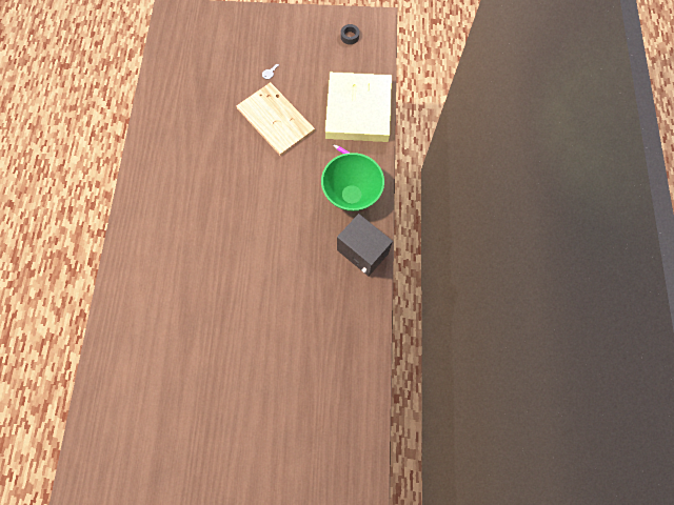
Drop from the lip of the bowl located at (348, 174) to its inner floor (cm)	7.1
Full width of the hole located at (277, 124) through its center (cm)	2.4
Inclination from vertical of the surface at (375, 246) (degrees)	90
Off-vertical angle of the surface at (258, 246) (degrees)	90
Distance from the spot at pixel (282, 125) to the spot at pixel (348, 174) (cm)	20.8
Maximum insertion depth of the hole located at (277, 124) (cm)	0.5
